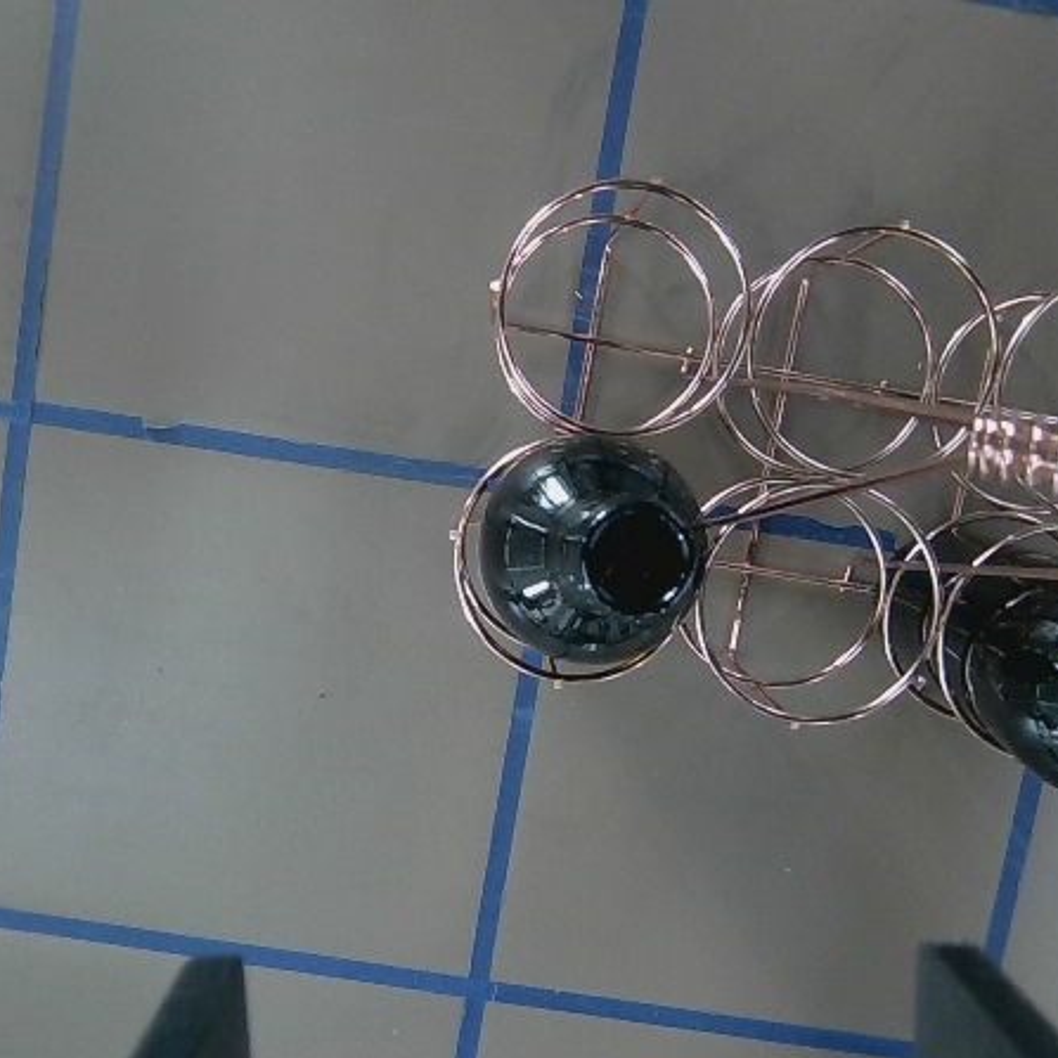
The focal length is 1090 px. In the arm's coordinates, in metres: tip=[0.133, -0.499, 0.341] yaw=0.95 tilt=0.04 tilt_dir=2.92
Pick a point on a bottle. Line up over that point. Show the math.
Bottle: at (595, 545)
Going straight down, the gripper lands at: (533, 652)
Gap right in the image: about 0.010 m
Gap up in the image: about 0.059 m
Image right, in the arm's axes = (cos(yaw), sin(yaw)) = (cos(0.95), sin(0.95)) = (0.582, 0.813)
Image up, in the arm's axes = (-sin(yaw), cos(yaw)) = (-0.813, 0.582)
Move = gap right * image right + gap up * image up = 0.010 * (0.582, 0.813) + 0.059 * (-0.813, 0.582) = (-0.042, 0.042) m
Target = tip + move = (0.133, -0.499) + (-0.042, 0.042) = (0.091, -0.457) m
Length of the move = sqrt((-0.042)^2 + 0.042^2) = 0.059 m
Lined up already (within 0.02 m)? 0.059 >= 0.02, so no
